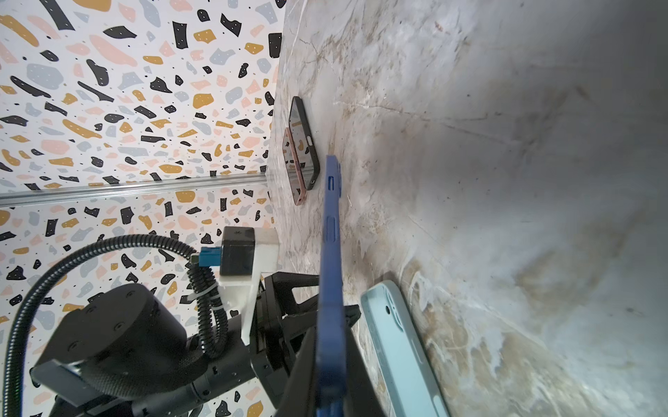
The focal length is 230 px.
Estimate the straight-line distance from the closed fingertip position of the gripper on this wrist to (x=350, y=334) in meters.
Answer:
0.012

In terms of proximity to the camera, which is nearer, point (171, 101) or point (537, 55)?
point (537, 55)

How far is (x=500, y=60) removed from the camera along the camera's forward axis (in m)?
0.117

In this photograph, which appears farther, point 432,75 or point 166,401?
point 166,401

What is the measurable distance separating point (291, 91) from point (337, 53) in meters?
0.220

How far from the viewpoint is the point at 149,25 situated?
1.490ft

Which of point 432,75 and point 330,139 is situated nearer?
point 432,75

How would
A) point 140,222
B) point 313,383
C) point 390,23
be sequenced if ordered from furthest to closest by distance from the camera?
point 140,222 > point 390,23 > point 313,383

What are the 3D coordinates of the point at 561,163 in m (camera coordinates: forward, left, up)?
(0.100, -0.099, 0.017)

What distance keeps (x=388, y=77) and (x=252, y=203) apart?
2.812 feet

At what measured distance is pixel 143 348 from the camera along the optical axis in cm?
16.5

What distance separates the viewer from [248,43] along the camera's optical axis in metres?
0.531

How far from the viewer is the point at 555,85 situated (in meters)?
0.099

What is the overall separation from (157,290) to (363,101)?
0.881 m

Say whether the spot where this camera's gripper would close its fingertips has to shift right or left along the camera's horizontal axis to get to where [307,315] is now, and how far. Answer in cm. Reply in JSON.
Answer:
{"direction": "left", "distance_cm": 2.0}

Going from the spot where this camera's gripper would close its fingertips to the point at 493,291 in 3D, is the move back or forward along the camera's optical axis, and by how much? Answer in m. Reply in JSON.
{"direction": "forward", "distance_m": 0.039}

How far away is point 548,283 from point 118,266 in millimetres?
1035

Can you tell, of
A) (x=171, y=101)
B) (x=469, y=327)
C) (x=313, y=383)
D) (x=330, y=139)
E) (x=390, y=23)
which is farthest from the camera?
(x=171, y=101)

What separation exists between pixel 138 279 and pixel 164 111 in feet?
1.695

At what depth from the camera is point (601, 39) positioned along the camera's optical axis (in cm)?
8.6

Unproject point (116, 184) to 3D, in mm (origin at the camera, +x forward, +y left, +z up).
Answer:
(807, 737, 73)

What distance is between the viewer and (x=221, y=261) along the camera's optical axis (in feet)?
0.588

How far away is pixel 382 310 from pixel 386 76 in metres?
0.209

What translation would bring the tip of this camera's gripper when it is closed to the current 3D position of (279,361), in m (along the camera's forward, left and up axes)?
(0.106, 0.042, -0.073)

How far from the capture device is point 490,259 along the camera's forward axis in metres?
0.133

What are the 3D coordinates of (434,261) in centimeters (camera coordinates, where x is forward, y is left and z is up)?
(17.2, -7.7, -3.8)

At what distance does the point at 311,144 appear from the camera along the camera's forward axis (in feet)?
1.260
